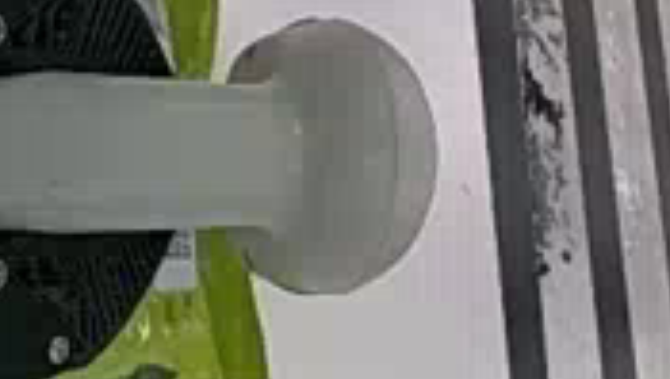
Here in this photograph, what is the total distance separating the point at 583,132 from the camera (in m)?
2.786

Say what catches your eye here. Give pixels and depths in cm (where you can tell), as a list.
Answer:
- scanner [338, 155]
- green bag [235, 312]: 27.2 cm

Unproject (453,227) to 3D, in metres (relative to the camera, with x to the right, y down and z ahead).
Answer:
(0.069, 0.022, 0.478)

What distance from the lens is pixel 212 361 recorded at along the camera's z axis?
0.875ft

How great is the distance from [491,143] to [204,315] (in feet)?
6.607

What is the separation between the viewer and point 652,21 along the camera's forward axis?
3723 millimetres

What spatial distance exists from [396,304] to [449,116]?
0.427ft

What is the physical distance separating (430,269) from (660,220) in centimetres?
318.1

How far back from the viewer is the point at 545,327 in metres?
2.316

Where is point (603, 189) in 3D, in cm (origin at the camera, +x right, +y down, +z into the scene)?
(94.1, 0.0, 284.4)

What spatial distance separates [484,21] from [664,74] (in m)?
1.856

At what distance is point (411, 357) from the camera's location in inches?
16.82

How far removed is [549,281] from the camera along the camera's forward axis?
2.378 meters

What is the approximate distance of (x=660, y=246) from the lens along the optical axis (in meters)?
3.297

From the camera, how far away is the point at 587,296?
258.9 cm
